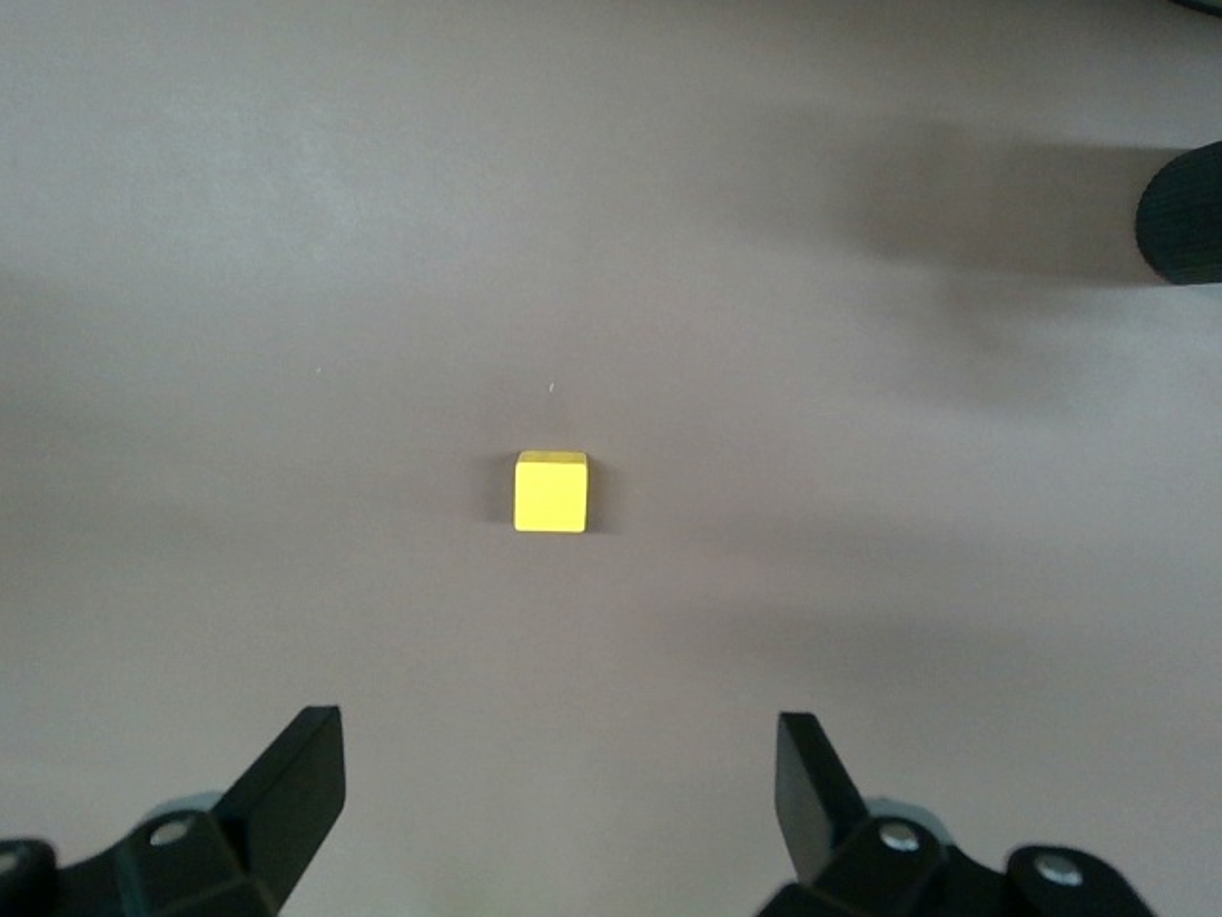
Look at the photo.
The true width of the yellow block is 4.9 centimeters.
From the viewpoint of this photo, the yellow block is 51.5 centimeters away.
